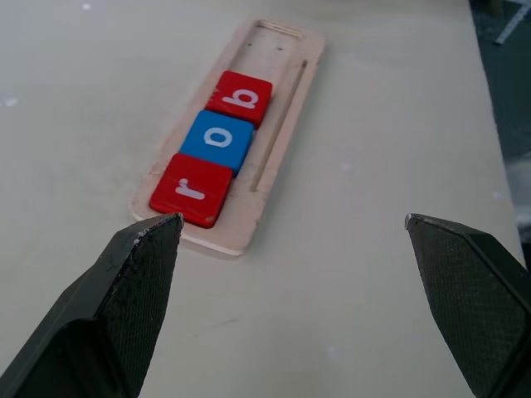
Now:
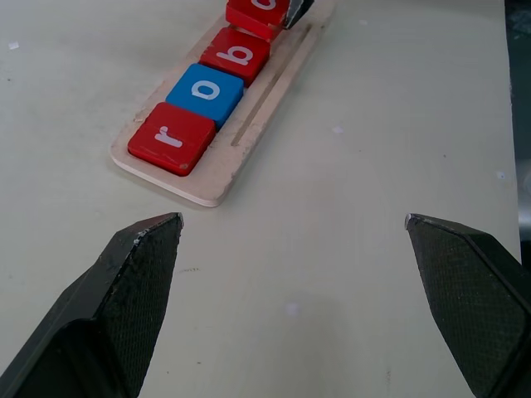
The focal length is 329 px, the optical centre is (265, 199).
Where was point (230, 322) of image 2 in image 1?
[273, 370]
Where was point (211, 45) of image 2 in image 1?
[216, 90]
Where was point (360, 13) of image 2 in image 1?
[350, 46]
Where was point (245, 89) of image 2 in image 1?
[254, 133]
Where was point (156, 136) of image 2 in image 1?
[177, 189]
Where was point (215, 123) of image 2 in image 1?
[232, 171]
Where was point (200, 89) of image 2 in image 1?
[212, 136]
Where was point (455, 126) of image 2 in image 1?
[450, 152]
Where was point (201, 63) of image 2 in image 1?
[209, 109]
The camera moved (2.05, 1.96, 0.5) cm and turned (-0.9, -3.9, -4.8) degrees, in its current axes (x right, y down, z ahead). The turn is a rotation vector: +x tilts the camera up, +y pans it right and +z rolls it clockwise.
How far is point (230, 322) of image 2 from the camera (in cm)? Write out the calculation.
In image 1: (273, 370)
Lens distortion: small
Without the rotation = (273, 370) rotated by (0.9, 3.9, 4.8) degrees = (281, 365)
Disparity in x = 281 − 230 = 51 px
Pixels from centre = 281 − 265 = 16 px
Depth = (focal length × move right − pixels from centre × move ahead) ÷ disparity = (329 × 2.05 − 16 × 0.5) ÷ 51 = (674.45 − 8) ÷ 51 = 666.45 ÷ 51 = 13.1 cm
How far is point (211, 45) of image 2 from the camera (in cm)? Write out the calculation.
In image 1: (216, 90)
Lens distortion: small
Without the rotation = (216, 90) rotated by (0.9, 3.9, 4.8) degrees = (248, 82)
Disparity in x = 248 − 211 = 37 px
Pixels from centre = 248 − 265 = -17 px
Depth = (focal length × move right − pixels from centre × move ahead) ÷ disparity = (329 × 2.05 − (-17) × 0.5) ÷ 37 = (674.45 − (-8.5)) ÷ 37 = 682.95 ÷ 37 = 18.5 cm
